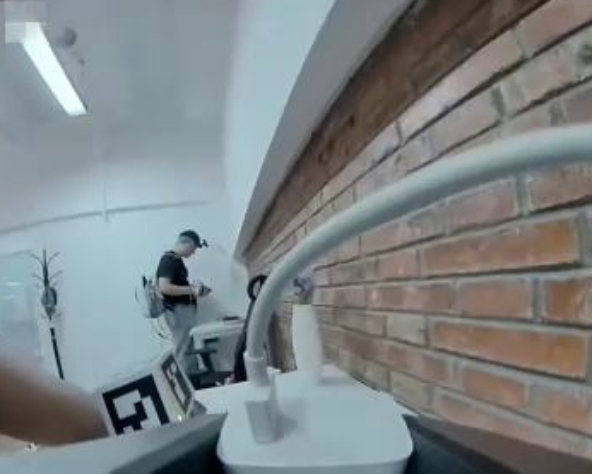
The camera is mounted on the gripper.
**Question:** Given 500 cm, is point x=159, y=182 nearer the camera than that? True or false?
**Answer:** true

**Question:** Given 38 cm, is point x=531, y=387 nearer the camera than that? True or false?
**Answer:** true

**Question:** Given 200 cm, is point x=322, y=219 nearer the camera than that? True or false?
**Answer:** true

**Question:** Given 560 cm, is point x=130, y=353 nearer the camera than that? True or false?
**Answer:** true

**Question:** Given 100 cm, is point x=332, y=355 nearer the camera than that? True or false?
**Answer:** true

**Question:** Given 100 cm, is point x=199, y=96 nearer the camera than that? True or false?
**Answer:** false

**Question:** Please compute the straight-line distance between point x=322, y=219 and point x=199, y=96. (Unit: centimetres) Round it. Number only.
**Answer:** 261

